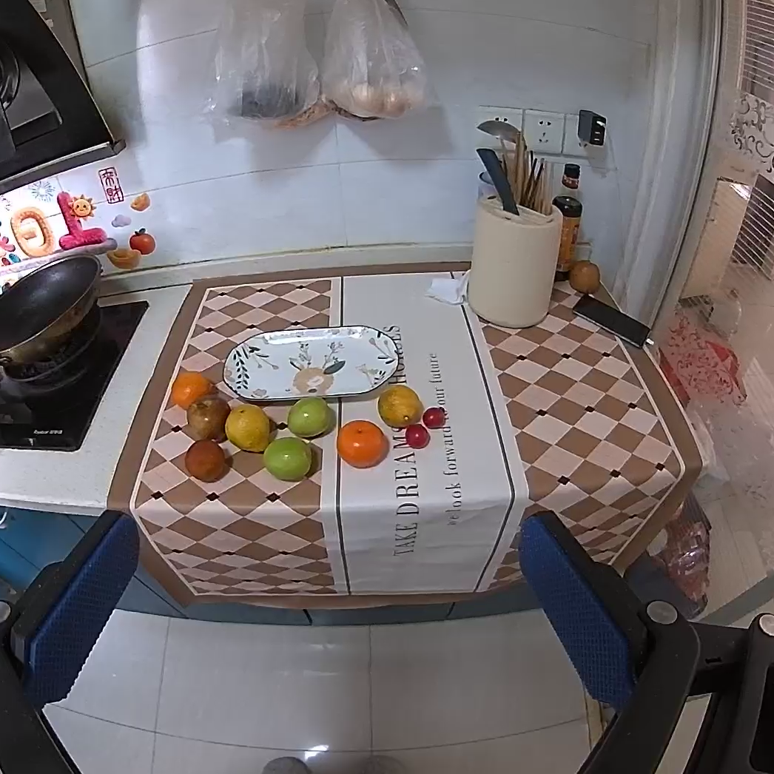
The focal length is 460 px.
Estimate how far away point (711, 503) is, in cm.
89.1
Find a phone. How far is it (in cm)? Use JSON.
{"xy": [610, 320], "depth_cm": 75.0}
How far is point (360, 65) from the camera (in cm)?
58.3
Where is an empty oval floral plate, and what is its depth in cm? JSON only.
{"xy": [309, 362], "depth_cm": 74.8}
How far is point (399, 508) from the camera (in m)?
0.56
